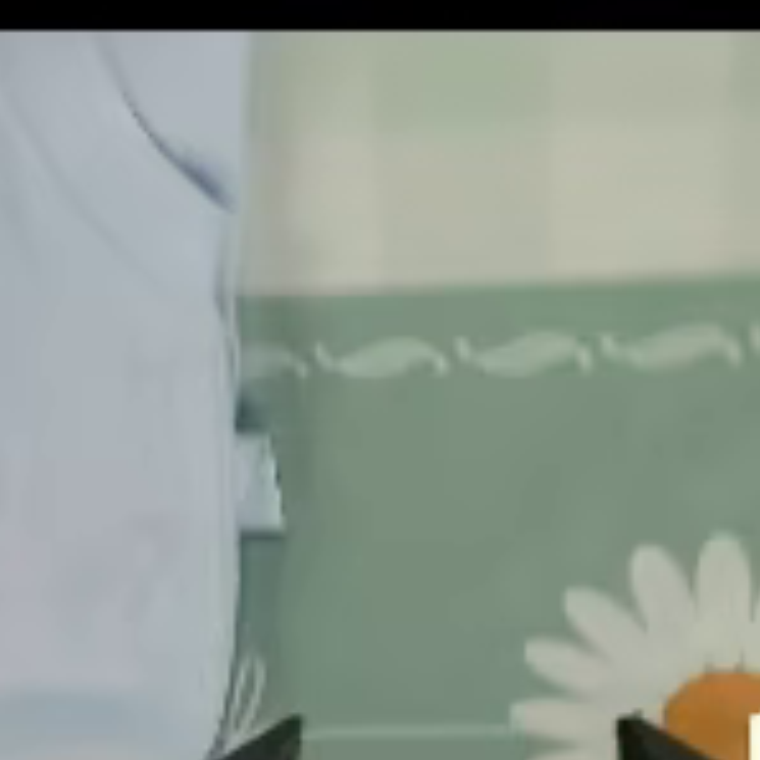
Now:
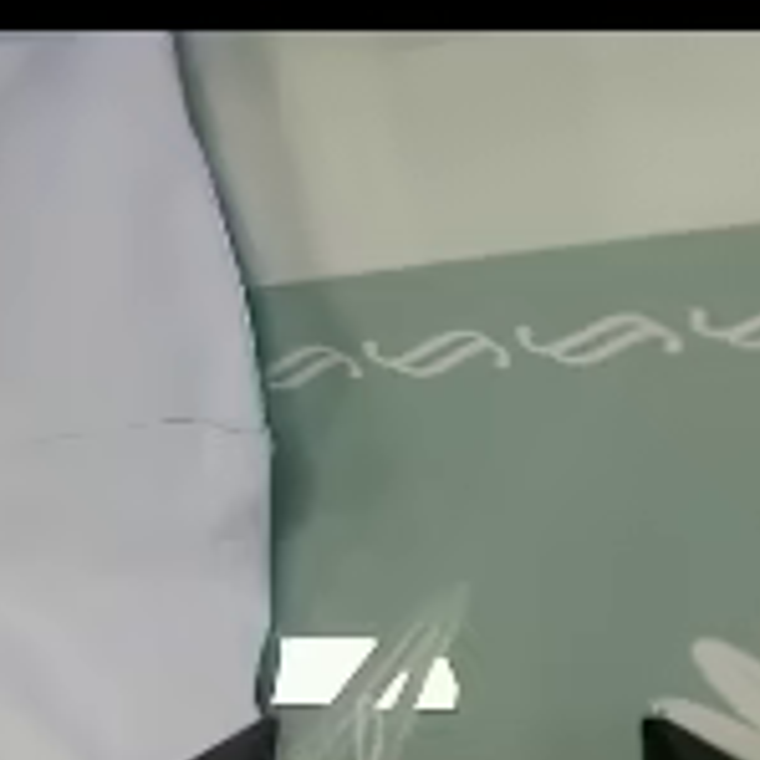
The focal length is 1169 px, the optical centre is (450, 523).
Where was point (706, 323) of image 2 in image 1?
[612, 343]
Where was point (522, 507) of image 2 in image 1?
[443, 485]
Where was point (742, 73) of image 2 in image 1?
[656, 162]
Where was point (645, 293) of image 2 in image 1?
[566, 316]
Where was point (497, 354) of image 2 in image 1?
[439, 363]
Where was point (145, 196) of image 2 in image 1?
[130, 204]
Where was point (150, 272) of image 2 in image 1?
[121, 271]
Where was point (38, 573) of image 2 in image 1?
out of view
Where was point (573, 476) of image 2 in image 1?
[490, 460]
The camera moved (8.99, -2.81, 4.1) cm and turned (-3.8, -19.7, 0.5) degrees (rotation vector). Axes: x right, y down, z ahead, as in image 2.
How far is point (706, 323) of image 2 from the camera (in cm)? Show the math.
In image 1: (612, 343)
Lens distortion: small
With the camera's turn undone = (612, 343) rotated by (3.8, 19.7, -0.5) degrees = (1064, 232)
Shift in x = 1064 − 706 = 358 px
Pixels from centre = 1064 − 450 = 614 px
Depth = (focal length × move right − pixels from centre × move ahead) / shift = (1169 × 8.99 − 614 × 4.1) / 358 = (10509.31 − 2517.4) / 358 = 7991.91 / 358 = 22.3 cm
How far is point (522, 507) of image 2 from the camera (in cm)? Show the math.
In image 1: (443, 485)
Lens distortion: small
With the camera's turn undone = (443, 485) rotated by (3.8, 19.7, -0.5) degrees = (861, 400)
Shift in x = 861 − 522 = 339 px
Pixels from centre = 861 − 450 = 411 px
Depth = (focal length × move right − pixels from centre × move ahead) / shift = (1169 × 8.99 − 411 × 4.1) / 339 = (10509.31 − 1685.1) / 339 = 8824.21 / 339 = 26.0 cm
